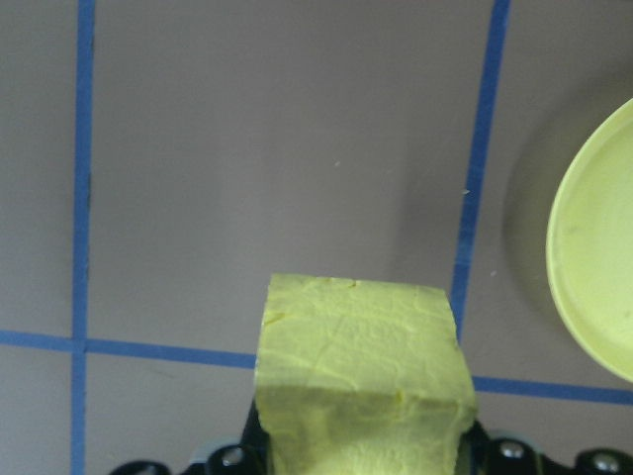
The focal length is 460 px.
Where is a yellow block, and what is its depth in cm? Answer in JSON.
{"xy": [363, 385], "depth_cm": 11.3}
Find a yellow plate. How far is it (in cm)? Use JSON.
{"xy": [589, 230], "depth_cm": 27.1}
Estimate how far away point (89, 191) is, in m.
0.287
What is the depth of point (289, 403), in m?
0.114
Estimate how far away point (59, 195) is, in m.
0.289
